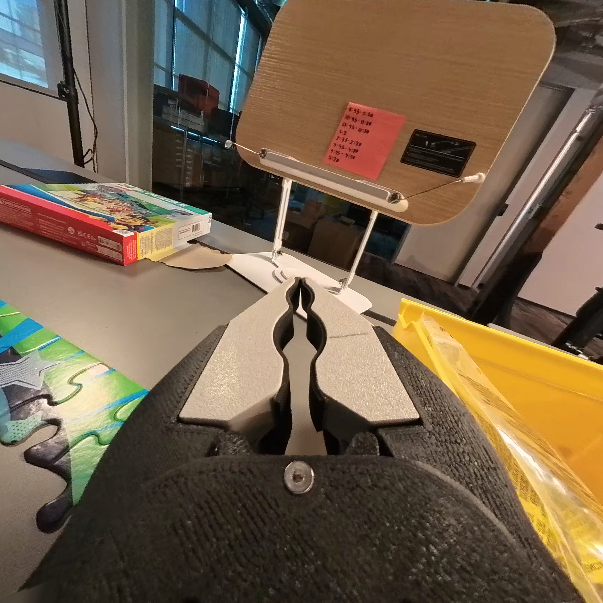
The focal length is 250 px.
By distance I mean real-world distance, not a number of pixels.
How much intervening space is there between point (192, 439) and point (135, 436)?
0.046ft

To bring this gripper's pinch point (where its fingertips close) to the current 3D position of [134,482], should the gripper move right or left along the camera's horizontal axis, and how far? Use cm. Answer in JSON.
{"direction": "left", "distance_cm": 3.5}

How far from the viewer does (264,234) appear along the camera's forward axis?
3303 mm

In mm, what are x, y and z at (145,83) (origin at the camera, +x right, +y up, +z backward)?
(-1704, 2381, -2765)

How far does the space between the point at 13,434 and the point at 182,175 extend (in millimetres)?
3995

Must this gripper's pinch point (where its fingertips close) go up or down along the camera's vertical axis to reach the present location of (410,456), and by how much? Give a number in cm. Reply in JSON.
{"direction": "down", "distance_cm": 4.8}

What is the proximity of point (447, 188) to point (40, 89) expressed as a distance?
146.57 inches

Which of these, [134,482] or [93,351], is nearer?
[134,482]

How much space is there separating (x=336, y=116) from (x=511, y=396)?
364 mm

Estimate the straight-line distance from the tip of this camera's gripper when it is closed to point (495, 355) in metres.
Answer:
0.162

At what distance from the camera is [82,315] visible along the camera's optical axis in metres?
0.222

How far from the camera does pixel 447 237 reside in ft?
11.761

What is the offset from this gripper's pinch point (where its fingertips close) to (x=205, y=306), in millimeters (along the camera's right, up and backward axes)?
(-109, -19, -134)

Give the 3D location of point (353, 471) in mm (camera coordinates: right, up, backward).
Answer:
(11, -34, -51)

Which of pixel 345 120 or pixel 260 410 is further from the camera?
pixel 345 120

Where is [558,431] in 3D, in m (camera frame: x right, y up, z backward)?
(0.212, -0.107, -0.209)

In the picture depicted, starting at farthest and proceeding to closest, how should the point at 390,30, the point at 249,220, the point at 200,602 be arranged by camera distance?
the point at 249,220, the point at 390,30, the point at 200,602

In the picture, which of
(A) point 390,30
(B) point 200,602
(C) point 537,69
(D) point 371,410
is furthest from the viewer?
(A) point 390,30

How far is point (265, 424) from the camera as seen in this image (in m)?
0.071

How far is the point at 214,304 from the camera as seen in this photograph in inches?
11.68

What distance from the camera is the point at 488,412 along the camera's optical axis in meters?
0.095

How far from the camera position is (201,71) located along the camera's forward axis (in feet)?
12.143

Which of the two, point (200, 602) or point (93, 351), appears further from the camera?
point (93, 351)

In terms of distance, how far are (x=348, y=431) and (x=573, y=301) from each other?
17.739 ft

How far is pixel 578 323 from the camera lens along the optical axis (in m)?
1.769

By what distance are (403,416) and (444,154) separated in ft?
1.087

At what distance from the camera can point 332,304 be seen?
10.9 centimetres
